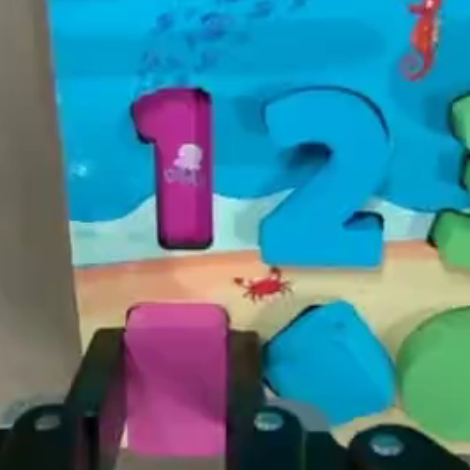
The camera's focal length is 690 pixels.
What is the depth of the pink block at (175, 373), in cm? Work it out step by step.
True size ≈ 3.4 cm
Opposite edges: (175, 303), (175, 454)
Size in the image = 454 - 303 = 151 px
Distance = focal length × true size / size in the image = 690 × 3.4 / 151 = 15.5 cm
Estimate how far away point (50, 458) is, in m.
0.098
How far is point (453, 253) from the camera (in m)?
0.146
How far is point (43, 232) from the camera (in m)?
0.161
